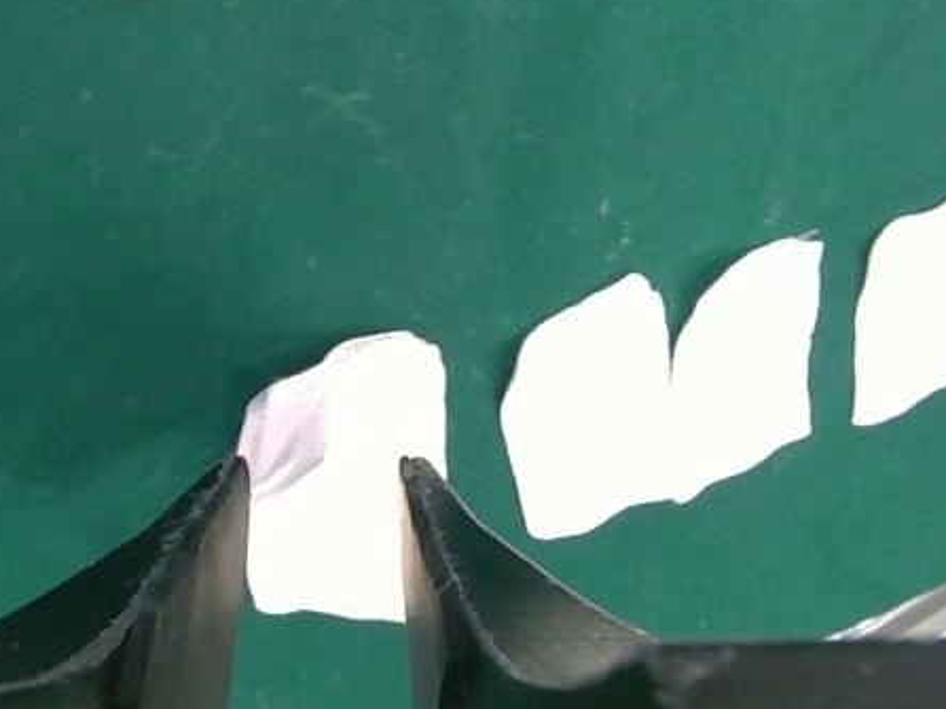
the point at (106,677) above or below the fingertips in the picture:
below
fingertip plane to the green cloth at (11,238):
3cm
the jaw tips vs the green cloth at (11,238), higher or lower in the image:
lower
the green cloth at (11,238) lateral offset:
left: 6cm
